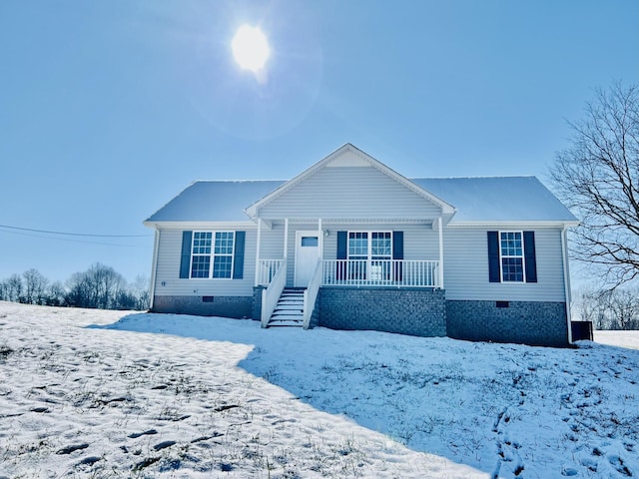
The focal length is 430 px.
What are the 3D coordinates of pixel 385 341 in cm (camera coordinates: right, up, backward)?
(175, -270, -1123)

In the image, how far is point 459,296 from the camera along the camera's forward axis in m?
15.0

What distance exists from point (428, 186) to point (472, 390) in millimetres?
12077

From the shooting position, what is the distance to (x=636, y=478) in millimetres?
4699

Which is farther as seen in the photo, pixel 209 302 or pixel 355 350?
pixel 209 302

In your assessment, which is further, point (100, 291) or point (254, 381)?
point (100, 291)

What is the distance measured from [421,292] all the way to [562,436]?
7651mm

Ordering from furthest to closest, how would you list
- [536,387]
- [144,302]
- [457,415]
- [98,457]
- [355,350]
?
[144,302] → [355,350] → [536,387] → [457,415] → [98,457]

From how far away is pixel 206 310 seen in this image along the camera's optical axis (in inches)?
617

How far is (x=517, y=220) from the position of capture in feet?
48.4

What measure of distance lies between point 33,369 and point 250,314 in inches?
367

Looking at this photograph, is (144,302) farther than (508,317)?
Yes

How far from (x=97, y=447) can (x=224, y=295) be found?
1151 centimetres

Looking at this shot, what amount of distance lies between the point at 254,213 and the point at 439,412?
973 centimetres

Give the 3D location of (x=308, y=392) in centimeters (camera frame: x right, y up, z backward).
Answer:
(-19, -249, -691)

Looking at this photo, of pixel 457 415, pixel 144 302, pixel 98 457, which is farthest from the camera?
pixel 144 302

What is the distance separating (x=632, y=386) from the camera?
894 cm

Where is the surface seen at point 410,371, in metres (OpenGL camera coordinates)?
(1.82, -2.64, -8.49)

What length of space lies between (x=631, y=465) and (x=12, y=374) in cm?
814

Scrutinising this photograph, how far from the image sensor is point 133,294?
60.8 m

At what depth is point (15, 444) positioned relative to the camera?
4105 mm

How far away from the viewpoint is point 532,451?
531cm

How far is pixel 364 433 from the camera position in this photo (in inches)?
215
